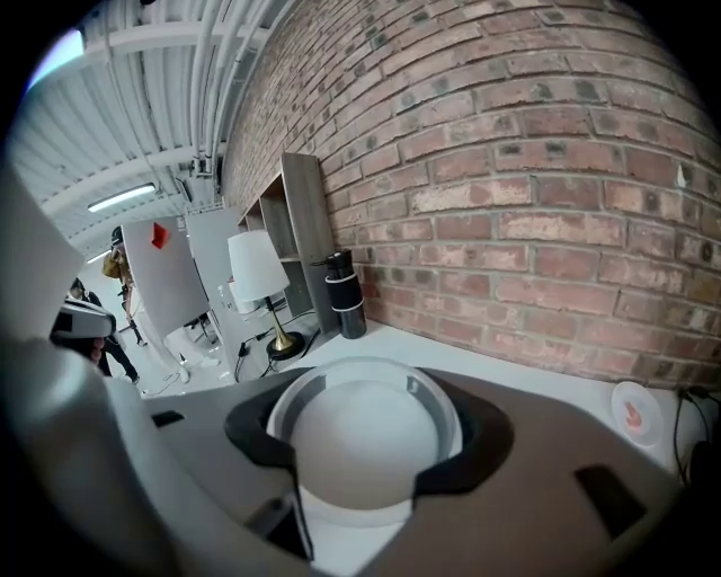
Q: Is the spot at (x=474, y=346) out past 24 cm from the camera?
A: yes
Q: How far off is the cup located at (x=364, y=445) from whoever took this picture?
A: The distance between the lens and the cup located at (x=364, y=445) is 7.6 cm.
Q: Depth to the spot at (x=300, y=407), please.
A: Looking through the camera, the spot at (x=300, y=407) is about 8.5 cm away.
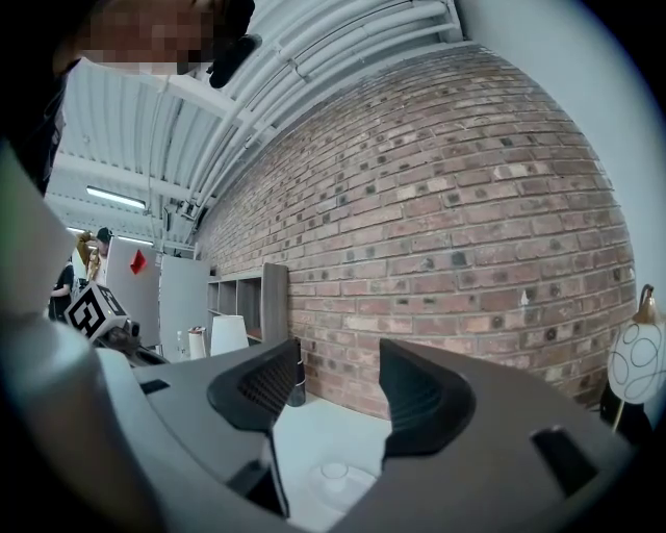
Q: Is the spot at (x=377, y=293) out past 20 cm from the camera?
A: yes
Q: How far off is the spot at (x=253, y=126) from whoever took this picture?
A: The distance between the lens and the spot at (x=253, y=126) is 101.4 cm.
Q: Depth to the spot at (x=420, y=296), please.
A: Looking through the camera, the spot at (x=420, y=296) is about 41.0 cm away.
